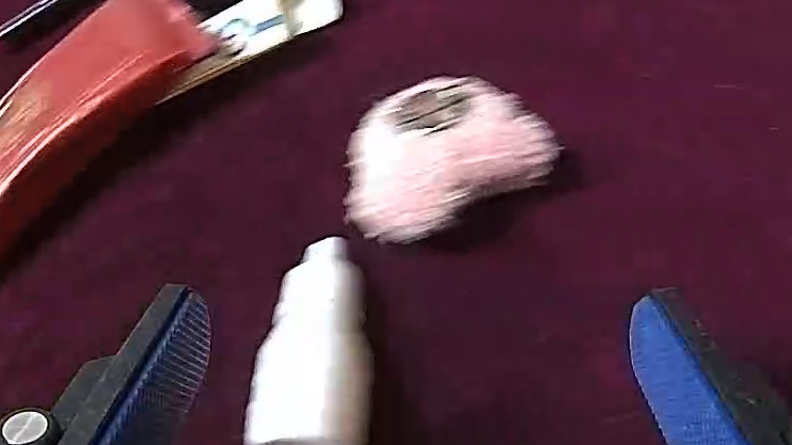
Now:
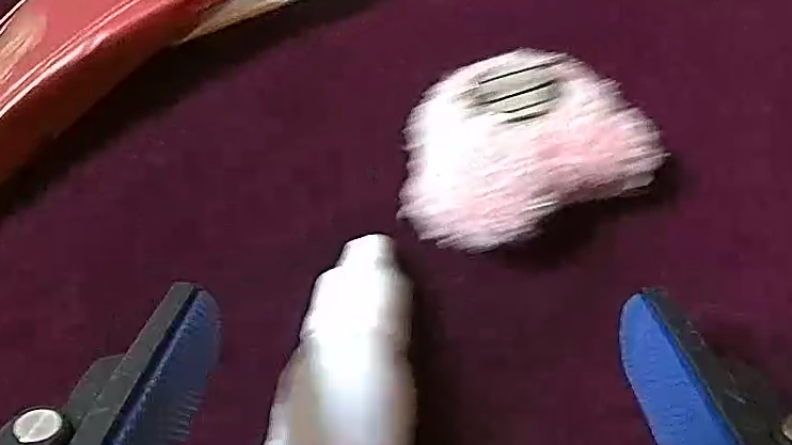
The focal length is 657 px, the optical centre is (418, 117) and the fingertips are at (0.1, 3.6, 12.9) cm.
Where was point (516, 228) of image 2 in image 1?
[436, 218]
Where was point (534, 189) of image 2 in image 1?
[448, 185]
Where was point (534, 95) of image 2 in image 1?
[449, 110]
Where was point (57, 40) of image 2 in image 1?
[58, 107]
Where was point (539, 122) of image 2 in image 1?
[452, 131]
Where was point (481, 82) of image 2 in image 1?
[405, 105]
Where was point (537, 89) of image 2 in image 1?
[451, 105]
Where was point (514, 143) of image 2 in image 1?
[432, 150]
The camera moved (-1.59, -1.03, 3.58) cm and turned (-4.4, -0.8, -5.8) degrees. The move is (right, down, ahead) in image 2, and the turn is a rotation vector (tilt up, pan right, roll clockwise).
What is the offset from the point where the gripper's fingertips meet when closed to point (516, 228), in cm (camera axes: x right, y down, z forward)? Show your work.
In image 1: (436, 218)
Lens distortion: small
Corrected for the turn = (436, 218) rotated by (4.4, 0.8, 5.8) degrees = (437, 169)
Shift in x = 437 − 516 = -79 px
Pixels from centre = 437 − 418 = 19 px
Depth = (focal length × move right − pixels from centre × move ahead) / shift = (657 × (-1.59) − 19 × 3.58) / (-79) = (-1044.63 − 68.02) / (-79) = -1112.65 / (-79) = 14.1 cm
Right of the camera = (x − centre x) × depth / focal length = (516 − 418) × 14.1 / 657 = 2.1 cm
Down from the camera = (y − centre y) × depth / focal length = (228 − 117) × 14.1 / 657 = 2.4 cm
From the fingertips = (right, down, depth) − fingertips = (2.1, 2.4, 14.1) − (0.1, 3.6, 12.9) = (2.0, -1.2, 1.2) cm
Between the fingers? maybe
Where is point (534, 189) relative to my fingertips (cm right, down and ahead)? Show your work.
In image 1: (448, 185)
Lens distortion: small
Corrected for the turn = (448, 185) rotated by (4.4, 0.8, 5.8) degrees = (453, 138)
Shift in x = 453 − 534 = -81 px
Pixels from centre = 453 − 418 = 35 px
Depth = (focal length × move right − pixels from centre × move ahead) / shift = (657 × (-1.59) − 35 × 3.58) / (-81) = (-1044.63 − 125.3) / (-81) = -1169.93 / (-81) = 14.4 cm
Right of the camera = (x − centre x) × depth / focal length = (534 − 418) × 14.4 / 657 = 2.5 cm
Down from the camera = (y − centre y) × depth / focal length = (189 − 117) × 14.4 / 657 = 1.6 cm
From the fingertips = (right, down, depth) − fingertips = (2.5, 1.6, 14.4) − (0.1, 3.6, 12.9) = (2.4, -2.0, 1.5) cm
Between the fingers? no
